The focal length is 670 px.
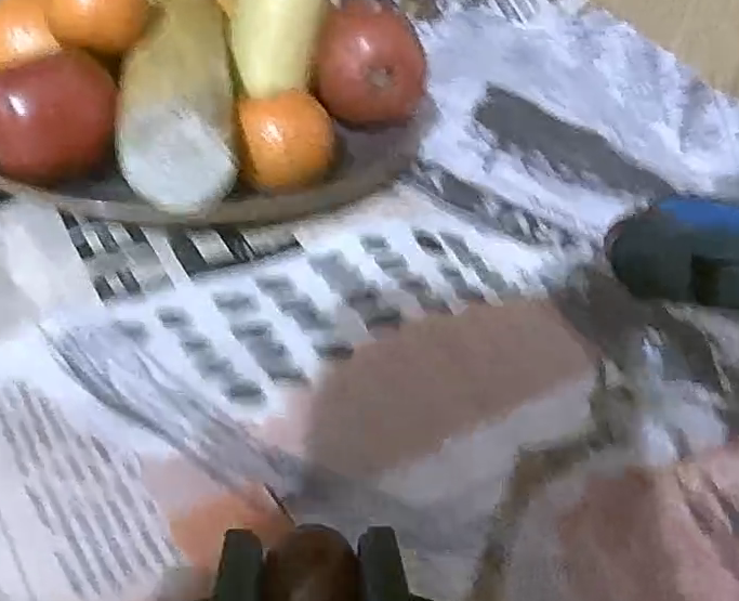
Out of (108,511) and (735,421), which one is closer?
(108,511)

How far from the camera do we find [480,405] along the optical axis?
185 mm

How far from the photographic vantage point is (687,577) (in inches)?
5.94

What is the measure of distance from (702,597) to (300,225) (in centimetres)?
17.3

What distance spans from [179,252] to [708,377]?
0.184 meters

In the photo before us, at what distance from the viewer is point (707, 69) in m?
0.380

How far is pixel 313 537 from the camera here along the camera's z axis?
0.113m

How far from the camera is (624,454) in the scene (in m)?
0.181

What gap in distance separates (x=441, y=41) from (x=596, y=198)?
0.184 metres

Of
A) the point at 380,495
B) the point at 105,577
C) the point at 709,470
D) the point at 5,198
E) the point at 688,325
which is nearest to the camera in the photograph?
the point at 105,577

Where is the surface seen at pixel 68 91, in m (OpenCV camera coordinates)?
(-0.090, -0.066, 0.182)

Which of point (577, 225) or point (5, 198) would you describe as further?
point (577, 225)

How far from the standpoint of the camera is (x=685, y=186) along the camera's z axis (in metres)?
0.343

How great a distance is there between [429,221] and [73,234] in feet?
0.421

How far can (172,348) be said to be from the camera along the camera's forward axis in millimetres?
180

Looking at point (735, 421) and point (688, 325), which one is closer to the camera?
point (735, 421)

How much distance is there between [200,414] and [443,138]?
19.2 cm

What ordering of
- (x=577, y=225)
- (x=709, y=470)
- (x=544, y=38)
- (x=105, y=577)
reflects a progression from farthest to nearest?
(x=544, y=38) → (x=577, y=225) → (x=709, y=470) → (x=105, y=577)

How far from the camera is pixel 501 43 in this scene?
1.488 ft

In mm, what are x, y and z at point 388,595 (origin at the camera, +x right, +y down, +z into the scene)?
(3, 43, 92)

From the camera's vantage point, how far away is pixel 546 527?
0.518ft

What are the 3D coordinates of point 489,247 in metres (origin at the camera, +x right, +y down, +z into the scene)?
(0.046, -0.021, 0.250)

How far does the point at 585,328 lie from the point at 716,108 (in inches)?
10.09
